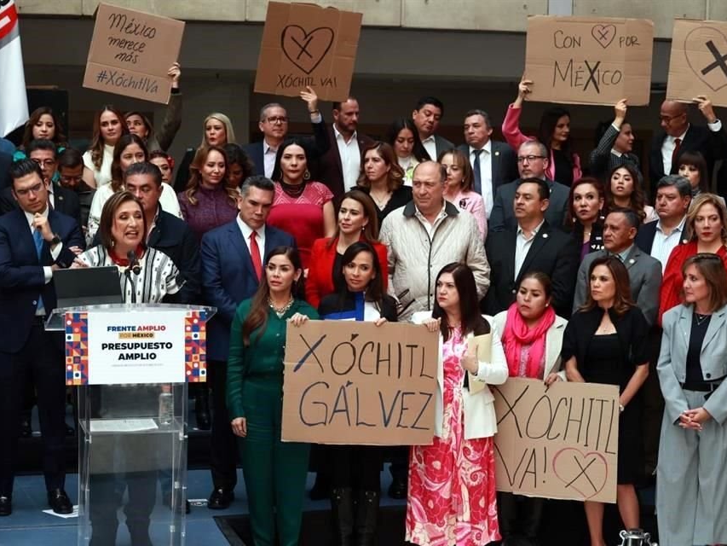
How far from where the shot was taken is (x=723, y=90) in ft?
29.6

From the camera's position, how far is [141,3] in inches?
456

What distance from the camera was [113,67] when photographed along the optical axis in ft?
29.2

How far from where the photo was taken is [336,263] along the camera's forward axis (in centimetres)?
760

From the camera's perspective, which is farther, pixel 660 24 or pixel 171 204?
pixel 660 24

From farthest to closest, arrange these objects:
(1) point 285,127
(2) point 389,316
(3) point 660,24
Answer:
(3) point 660,24 → (1) point 285,127 → (2) point 389,316

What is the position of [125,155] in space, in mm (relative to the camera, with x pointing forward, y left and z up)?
(8190, 1460, 720)

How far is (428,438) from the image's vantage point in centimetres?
712

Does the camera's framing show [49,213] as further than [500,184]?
No

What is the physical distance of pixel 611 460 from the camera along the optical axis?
7.36m

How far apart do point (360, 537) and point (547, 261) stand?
1959 millimetres

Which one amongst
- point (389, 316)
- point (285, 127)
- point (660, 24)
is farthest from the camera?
point (660, 24)

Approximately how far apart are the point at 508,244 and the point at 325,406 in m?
1.71

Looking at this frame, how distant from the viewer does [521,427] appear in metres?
7.44

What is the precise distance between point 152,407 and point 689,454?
119 inches

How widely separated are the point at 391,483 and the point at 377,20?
5194 millimetres

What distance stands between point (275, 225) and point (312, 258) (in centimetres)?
56

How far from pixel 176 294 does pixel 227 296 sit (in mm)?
340

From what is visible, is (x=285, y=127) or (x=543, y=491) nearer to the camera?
(x=543, y=491)

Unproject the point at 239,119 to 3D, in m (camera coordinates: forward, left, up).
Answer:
(13.55, 1.26, 1.57)

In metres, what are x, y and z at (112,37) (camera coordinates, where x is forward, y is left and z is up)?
(8.88, 1.67, 1.57)

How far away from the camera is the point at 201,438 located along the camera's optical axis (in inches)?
339

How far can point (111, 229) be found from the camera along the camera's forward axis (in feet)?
23.0
